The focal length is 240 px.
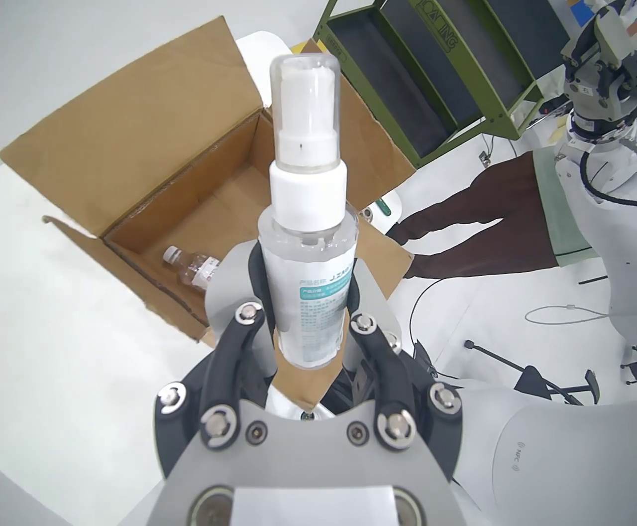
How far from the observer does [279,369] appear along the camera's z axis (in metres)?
0.320

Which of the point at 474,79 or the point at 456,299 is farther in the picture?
the point at 456,299

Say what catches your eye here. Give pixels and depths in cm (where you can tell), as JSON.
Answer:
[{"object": "open cardboard box", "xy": [148, 144], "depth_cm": 28.2}, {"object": "small clear water bottle", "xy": [191, 265]}, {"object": "clear spray bottle", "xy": [308, 249]}]

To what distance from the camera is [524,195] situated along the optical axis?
2.238 feet

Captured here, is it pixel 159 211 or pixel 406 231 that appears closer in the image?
pixel 159 211

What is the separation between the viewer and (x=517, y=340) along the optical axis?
1804 mm

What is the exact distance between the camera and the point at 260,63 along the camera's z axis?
544 millimetres

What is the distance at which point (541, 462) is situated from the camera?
0.874 ft

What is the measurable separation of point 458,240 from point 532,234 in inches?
41.63

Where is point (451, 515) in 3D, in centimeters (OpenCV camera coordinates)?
(2.9, 5.2, 4.4)

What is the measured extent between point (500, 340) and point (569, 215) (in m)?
1.558

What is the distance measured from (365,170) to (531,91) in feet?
3.115

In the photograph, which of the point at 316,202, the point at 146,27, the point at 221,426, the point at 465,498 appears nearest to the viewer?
the point at 221,426

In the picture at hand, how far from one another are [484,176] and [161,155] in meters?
0.987

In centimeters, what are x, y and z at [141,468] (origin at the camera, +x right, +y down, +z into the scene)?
(-30.2, 36.1, 39.3)

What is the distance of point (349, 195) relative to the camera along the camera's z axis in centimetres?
40.8

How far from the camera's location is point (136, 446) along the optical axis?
39.6 centimetres

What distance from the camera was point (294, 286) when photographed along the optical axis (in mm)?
101
